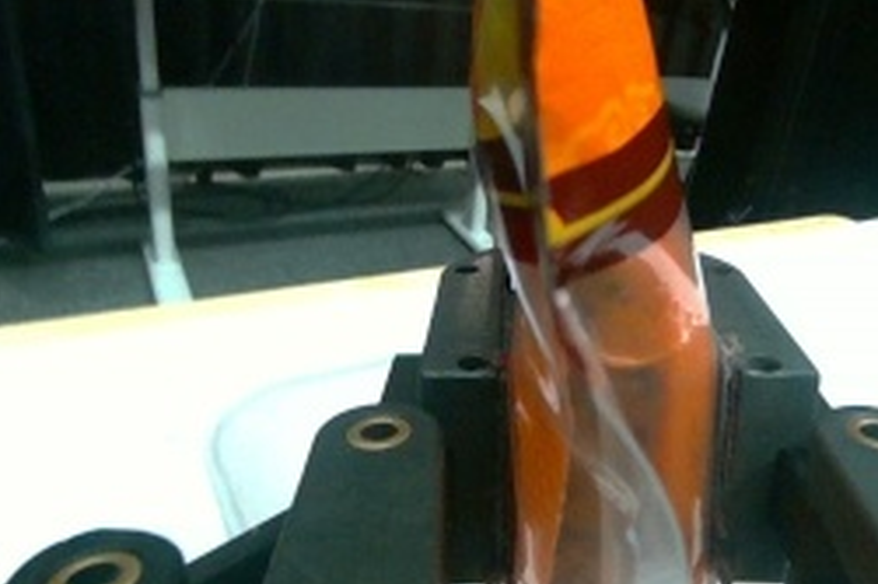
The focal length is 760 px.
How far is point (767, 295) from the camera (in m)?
0.484
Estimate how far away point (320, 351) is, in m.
0.360
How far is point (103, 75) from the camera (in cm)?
171.3
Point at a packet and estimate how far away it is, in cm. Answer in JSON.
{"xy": [571, 155], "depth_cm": 7.0}
